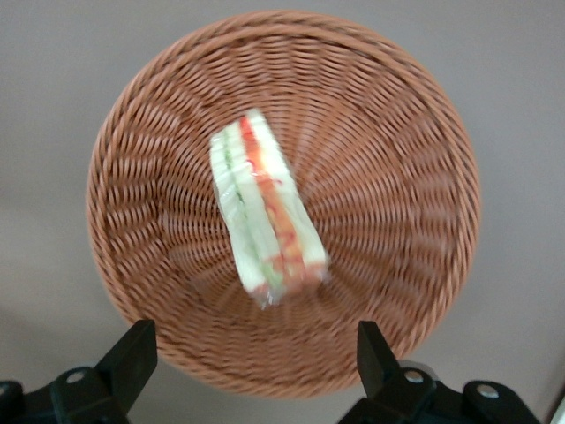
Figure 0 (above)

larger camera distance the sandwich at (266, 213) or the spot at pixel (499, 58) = The spot at pixel (499, 58).
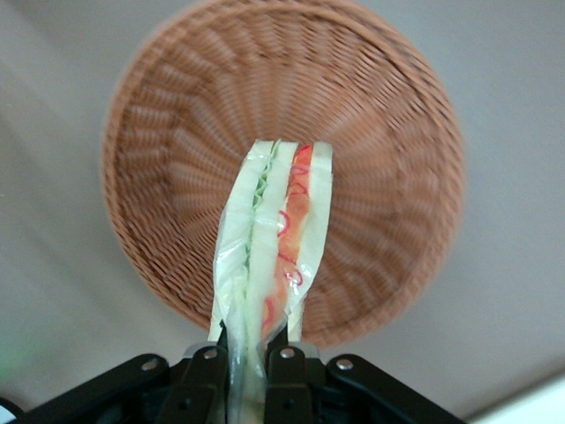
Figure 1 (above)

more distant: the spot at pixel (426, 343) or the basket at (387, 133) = The spot at pixel (426, 343).
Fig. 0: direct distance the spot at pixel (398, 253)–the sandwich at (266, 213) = 6.0 in.
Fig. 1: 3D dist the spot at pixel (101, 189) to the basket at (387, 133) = 11.7 in.
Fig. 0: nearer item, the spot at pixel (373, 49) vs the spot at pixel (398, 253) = The spot at pixel (373, 49).
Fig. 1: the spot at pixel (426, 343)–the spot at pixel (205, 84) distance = 12.8 in.
